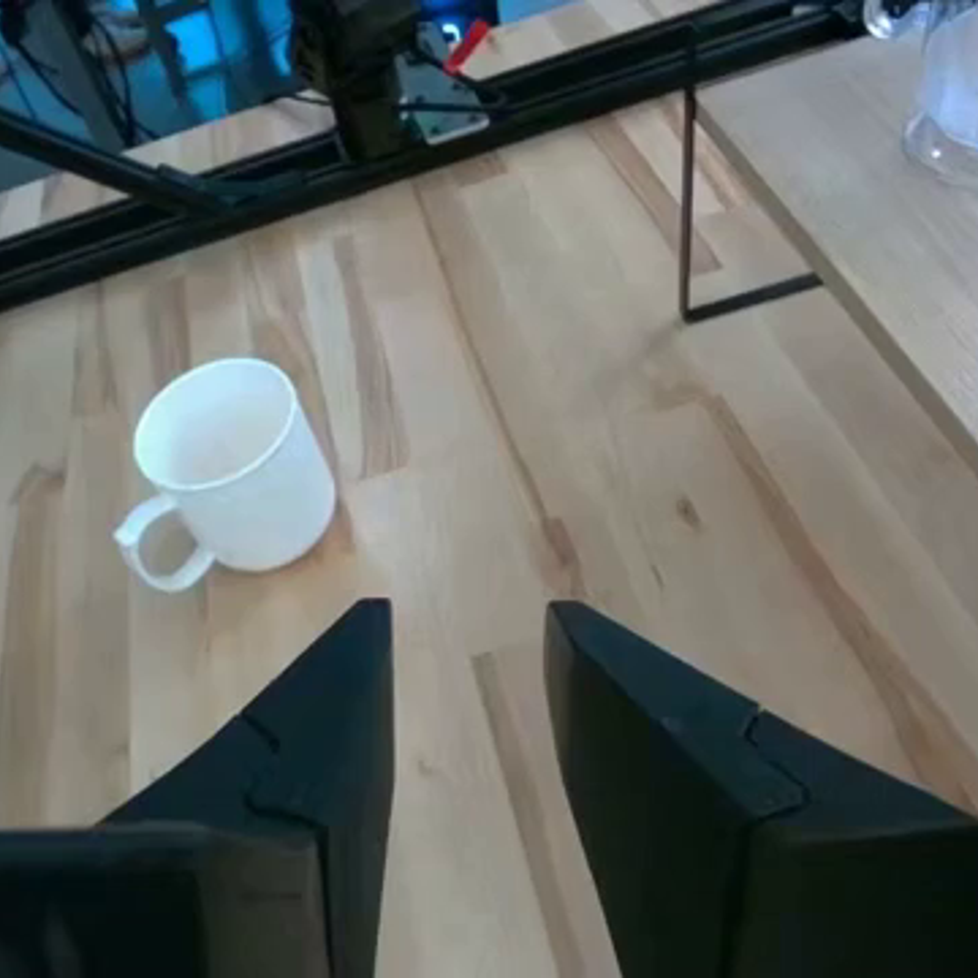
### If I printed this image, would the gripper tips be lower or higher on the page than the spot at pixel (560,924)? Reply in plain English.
The gripper tips are higher in the image.

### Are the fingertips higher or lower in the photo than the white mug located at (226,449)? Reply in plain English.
The fingertips are lower in the photo.

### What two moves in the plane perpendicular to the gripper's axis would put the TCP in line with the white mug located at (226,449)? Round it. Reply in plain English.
To line the gripper up with the white mug located at (226,449) in its own frame, it should move 11 centimetres to the left and 9 centimetres down.

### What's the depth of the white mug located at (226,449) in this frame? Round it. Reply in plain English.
The z-distance from the camera to the white mug located at (226,449) is 46 centimetres.

